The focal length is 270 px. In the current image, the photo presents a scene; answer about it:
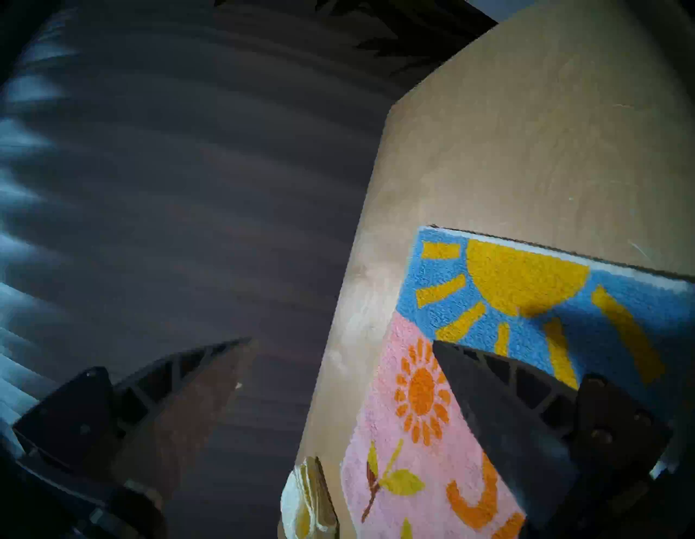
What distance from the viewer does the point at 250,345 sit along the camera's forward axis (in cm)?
10.3

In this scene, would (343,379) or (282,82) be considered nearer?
(343,379)

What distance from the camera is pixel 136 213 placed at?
875 millimetres

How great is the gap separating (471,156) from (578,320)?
0.198 metres

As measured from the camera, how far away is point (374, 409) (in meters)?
0.313

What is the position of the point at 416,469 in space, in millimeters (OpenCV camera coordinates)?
(67, 184, 218)

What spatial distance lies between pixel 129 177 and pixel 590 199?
1.201 meters

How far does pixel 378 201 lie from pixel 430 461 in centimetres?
40.2

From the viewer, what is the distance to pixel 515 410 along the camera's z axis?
59 millimetres

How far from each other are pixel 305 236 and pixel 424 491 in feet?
3.037

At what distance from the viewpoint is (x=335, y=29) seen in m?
0.891

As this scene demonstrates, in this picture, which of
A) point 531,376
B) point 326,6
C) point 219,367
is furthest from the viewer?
point 326,6

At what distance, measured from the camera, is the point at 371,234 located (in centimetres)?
48.1

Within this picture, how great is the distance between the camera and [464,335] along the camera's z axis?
8.26 inches

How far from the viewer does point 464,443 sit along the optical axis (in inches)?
7.04

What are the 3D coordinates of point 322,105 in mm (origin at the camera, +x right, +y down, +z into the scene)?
(-80, -610, 949)

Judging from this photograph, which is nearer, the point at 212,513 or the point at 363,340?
the point at 363,340

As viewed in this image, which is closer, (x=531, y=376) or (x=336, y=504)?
(x=531, y=376)

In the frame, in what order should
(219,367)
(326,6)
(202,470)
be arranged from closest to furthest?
1. (219,367)
2. (326,6)
3. (202,470)

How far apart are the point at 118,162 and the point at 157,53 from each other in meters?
0.433

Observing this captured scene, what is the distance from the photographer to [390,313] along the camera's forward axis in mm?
355

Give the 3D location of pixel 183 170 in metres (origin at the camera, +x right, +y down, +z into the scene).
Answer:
(-0.574, -0.351, 0.885)

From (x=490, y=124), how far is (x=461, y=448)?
29.1cm
